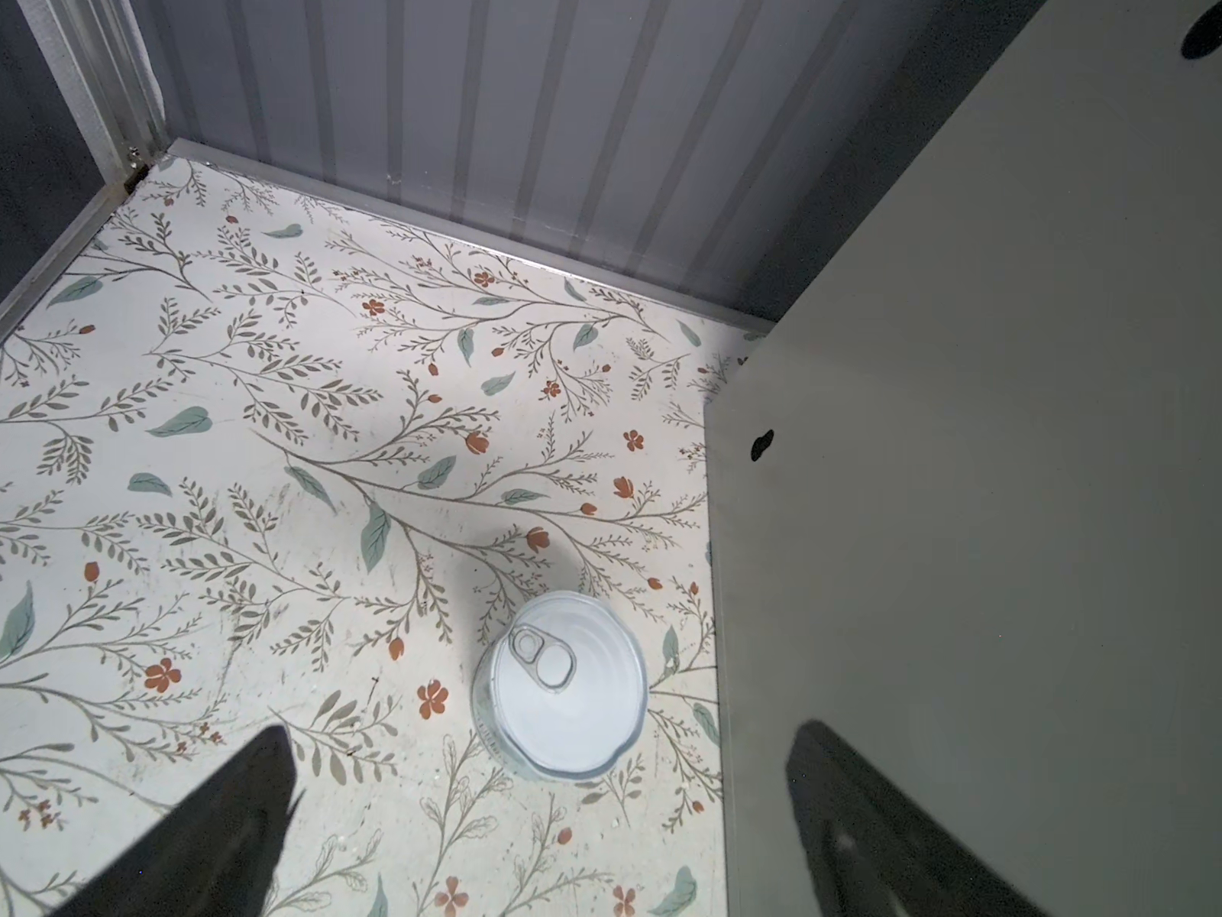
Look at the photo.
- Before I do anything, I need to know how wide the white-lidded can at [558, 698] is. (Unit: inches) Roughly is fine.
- 3 inches
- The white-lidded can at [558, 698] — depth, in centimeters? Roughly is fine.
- 23 centimeters
